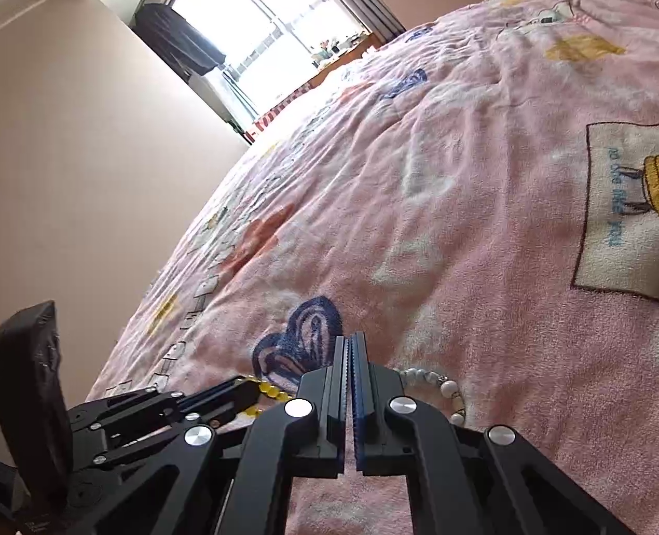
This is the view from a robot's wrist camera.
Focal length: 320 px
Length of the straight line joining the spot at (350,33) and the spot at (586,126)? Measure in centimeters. 248.0
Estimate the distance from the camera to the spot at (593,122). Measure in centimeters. 18.9
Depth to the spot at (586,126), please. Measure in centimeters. 19.2
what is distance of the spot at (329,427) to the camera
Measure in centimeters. 7.7
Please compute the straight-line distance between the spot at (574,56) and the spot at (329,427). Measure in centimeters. 48.3
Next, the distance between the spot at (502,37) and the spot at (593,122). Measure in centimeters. 41.6
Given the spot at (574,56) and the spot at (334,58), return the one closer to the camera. spot at (574,56)
